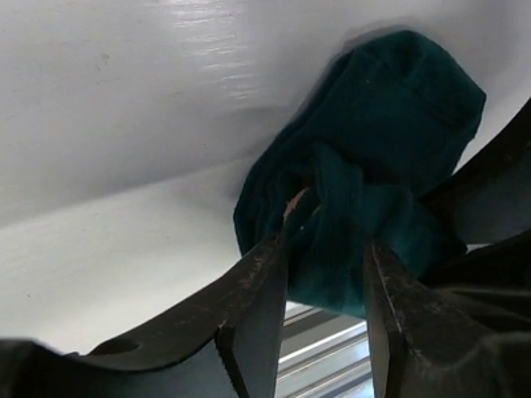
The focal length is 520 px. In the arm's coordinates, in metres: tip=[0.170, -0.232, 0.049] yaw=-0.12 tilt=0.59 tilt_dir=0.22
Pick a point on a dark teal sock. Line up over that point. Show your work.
Dark teal sock: at (386, 128)
Spot straight below the gripper: (320, 241)
Error right in the picture ~ 0.046 m
Error up in the picture ~ 0.005 m
Picture right, in the arm's axes = (cos(yaw), sin(yaw)) = (cos(-0.12), sin(-0.12)) = (0.993, -0.120)
Picture up, in the arm's axes = (-sin(yaw), cos(yaw)) = (0.120, 0.993)
Move = error right * picture right + error up * picture up = 0.046 * (0.993, -0.120) + 0.005 * (0.120, 0.993) = (0.046, -0.001) m
Target = tip + move = (0.170, -0.232) + (0.046, -0.001) = (0.216, -0.233) m
Length of the move = sqrt(0.046**2 + (-0.001)**2) = 0.046 m
Lined up to begin with (within 0.02 m)? 0.046 >= 0.02, so no
